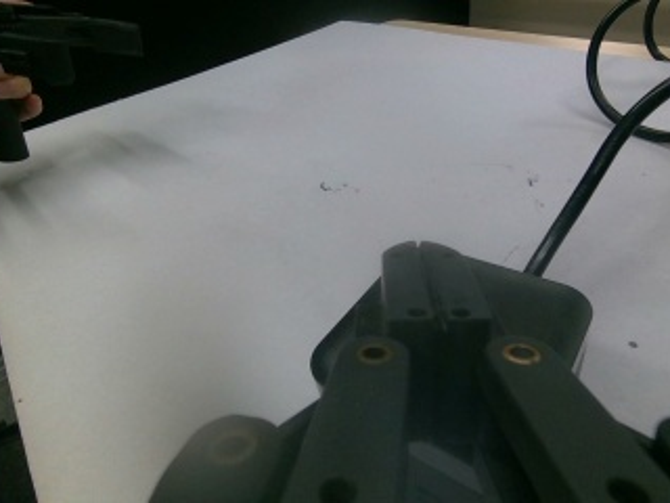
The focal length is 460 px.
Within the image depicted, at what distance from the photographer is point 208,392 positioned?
0.19 m

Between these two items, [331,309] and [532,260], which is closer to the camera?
[532,260]

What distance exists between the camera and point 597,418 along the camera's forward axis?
5.4 cm

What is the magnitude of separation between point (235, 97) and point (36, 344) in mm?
315

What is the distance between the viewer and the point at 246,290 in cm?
23.8

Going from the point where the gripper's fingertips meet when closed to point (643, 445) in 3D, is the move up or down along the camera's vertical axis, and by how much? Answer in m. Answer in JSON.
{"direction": "down", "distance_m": 0.018}

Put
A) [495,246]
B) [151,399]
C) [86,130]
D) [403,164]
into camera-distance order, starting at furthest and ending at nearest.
[86,130] > [403,164] > [495,246] > [151,399]

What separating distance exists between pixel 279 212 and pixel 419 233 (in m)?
0.09

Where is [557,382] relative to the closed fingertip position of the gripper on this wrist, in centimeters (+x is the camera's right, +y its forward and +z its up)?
(1.1, -5.0, -1.2)

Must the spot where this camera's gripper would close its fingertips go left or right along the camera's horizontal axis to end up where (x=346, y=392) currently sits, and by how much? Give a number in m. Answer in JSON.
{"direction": "left", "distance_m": 0.018}

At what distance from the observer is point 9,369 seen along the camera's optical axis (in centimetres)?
23.0

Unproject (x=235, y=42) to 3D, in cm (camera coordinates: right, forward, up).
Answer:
(-18.1, 85.8, 38.5)

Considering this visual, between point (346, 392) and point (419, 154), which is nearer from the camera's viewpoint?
point (346, 392)

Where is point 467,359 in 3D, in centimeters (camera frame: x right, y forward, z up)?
(2.3, 7.6, -1.9)

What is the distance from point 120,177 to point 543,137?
0.32 meters

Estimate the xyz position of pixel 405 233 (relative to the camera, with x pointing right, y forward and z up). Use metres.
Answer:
(0.039, 0.248, 0.010)

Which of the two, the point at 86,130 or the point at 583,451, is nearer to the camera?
the point at 583,451

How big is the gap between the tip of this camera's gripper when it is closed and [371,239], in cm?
13.8

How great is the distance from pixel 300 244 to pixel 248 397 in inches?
3.80

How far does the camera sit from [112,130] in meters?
0.46

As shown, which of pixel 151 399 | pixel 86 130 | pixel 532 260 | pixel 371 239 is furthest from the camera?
pixel 86 130

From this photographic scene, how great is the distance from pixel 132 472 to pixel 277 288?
3.86 inches

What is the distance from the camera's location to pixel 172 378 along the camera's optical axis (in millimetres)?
203

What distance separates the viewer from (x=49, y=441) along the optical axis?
192 millimetres

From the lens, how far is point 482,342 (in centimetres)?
7.6

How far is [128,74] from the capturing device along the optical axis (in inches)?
29.96

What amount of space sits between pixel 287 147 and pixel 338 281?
6.55 inches
